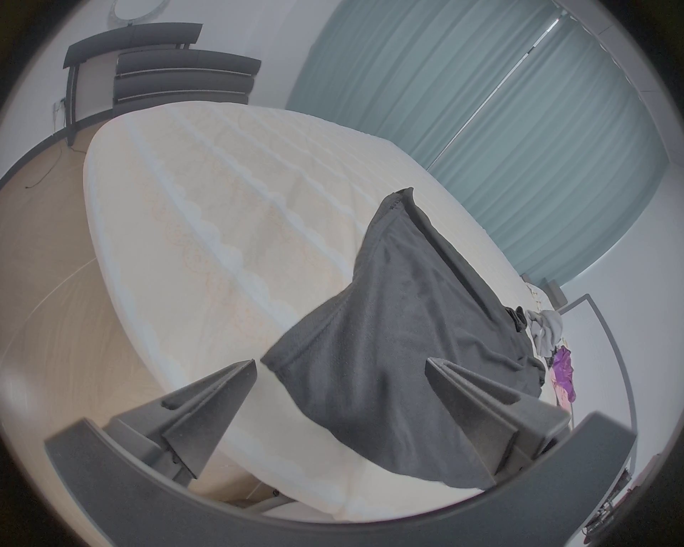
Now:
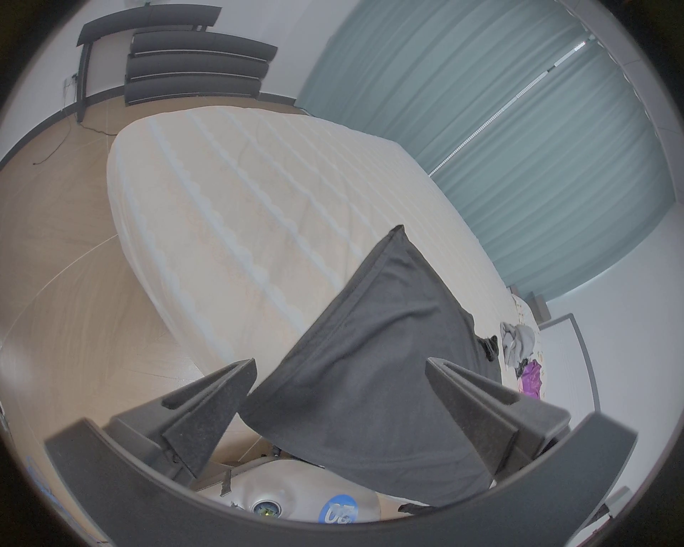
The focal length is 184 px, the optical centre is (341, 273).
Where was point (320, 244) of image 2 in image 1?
[317, 220]
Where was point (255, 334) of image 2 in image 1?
[220, 348]
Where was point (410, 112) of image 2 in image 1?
[398, 110]
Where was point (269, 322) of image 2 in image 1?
[243, 328]
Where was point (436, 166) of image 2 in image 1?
[431, 162]
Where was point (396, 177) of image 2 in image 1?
[395, 167]
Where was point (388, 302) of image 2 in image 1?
[416, 292]
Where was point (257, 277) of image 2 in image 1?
[226, 260]
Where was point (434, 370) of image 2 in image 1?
on the gripper
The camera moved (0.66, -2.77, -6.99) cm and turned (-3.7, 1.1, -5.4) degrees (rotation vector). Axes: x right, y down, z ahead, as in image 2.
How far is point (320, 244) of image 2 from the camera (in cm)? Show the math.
In image 1: (317, 220)
Lens distortion: small
Without the rotation = (317, 220) rotated by (3.7, -1.1, 5.4) degrees = (319, 204)
Shift in y = 204 − 244 = -40 px
Pixels from centre = 204 − 273 = -69 px
Depth = (focal length × move down − pixels from centre × move ahead) ÷ shift = (184 × (-2.77) − (-69) × (-6.99)) ÷ (-40) = (-509.68 − 482.31) ÷ (-40) = -991.99 ÷ (-40) = 24.8 cm
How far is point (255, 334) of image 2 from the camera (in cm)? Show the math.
In image 1: (220, 348)
Lens distortion: too large to triangulate
Depth ≈ 15.9 cm
